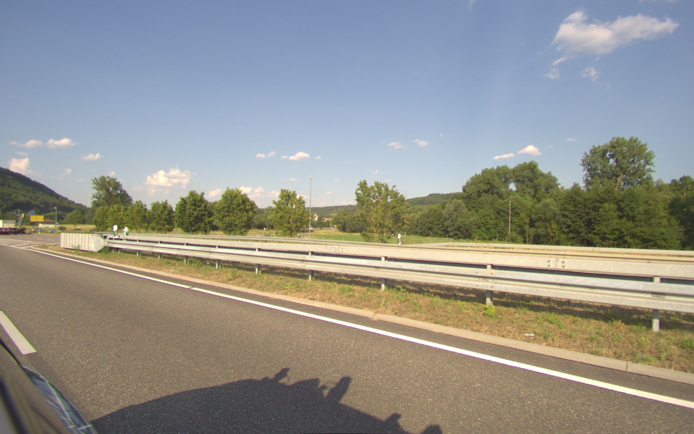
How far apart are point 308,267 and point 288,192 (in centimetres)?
4280

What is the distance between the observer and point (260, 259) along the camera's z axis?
1005 centimetres

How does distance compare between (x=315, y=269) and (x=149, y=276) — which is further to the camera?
(x=149, y=276)

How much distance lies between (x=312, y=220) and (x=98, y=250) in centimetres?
3494

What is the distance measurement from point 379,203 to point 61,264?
1214 inches

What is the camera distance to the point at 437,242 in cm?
2434

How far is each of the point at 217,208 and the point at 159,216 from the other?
2807 centimetres

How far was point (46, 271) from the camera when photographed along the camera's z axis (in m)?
13.1

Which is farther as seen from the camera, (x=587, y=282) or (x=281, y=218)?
(x=281, y=218)

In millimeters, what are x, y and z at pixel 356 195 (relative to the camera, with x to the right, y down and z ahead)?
(1675, -2209, 40473)

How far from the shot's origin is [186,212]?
2676 inches

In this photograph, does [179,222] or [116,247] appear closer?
[116,247]

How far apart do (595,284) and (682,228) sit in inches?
3906

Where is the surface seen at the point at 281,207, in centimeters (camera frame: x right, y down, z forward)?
(-819, -118, 4930)

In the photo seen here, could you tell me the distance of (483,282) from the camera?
543 centimetres

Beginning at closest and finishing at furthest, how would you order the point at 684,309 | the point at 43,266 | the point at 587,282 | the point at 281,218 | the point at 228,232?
the point at 684,309 → the point at 587,282 → the point at 43,266 → the point at 281,218 → the point at 228,232

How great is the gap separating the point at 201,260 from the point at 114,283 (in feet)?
7.82

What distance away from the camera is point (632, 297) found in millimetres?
4333

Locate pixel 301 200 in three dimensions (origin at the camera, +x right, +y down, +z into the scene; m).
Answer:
(-5.61, -2.11, 50.23)

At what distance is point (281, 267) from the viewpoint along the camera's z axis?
8.49 m

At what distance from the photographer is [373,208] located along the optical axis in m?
40.3

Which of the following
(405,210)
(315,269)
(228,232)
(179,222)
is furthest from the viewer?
(179,222)

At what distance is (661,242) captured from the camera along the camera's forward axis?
75.6m
